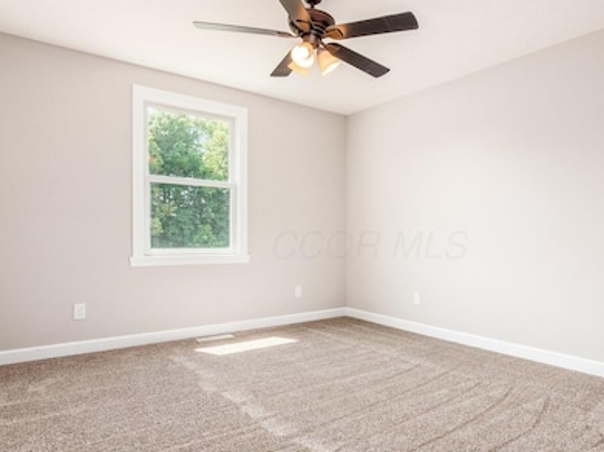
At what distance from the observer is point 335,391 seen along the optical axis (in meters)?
2.68

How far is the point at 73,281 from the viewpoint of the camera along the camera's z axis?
3.79 meters

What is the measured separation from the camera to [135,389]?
2.88m

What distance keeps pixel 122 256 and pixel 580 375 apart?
3818 mm

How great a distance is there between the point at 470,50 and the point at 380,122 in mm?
1610

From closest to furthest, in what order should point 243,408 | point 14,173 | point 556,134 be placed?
1. point 243,408
2. point 556,134
3. point 14,173

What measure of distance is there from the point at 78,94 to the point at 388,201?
9.79ft

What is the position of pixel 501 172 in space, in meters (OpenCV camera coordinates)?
(1.73, -0.47, 3.44)

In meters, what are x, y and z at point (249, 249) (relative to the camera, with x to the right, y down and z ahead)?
(-0.52, 0.25, 4.61)

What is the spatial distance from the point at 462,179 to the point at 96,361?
11.2 feet

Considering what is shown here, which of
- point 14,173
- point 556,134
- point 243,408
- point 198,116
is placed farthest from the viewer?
point 198,116

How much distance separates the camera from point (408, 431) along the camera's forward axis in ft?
6.71

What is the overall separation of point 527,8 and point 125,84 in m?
3.27

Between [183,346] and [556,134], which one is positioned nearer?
[556,134]

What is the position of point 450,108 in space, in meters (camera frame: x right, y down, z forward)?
(1.44, -1.13, 3.93)

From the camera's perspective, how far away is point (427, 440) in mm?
1934

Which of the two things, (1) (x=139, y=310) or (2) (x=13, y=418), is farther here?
(1) (x=139, y=310)

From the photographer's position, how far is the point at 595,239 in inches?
108

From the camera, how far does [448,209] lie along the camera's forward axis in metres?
3.93

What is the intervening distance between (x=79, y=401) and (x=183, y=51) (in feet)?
8.71

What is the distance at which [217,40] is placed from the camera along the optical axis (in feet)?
11.2

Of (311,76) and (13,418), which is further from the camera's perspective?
(311,76)

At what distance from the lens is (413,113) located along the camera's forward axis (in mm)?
4357
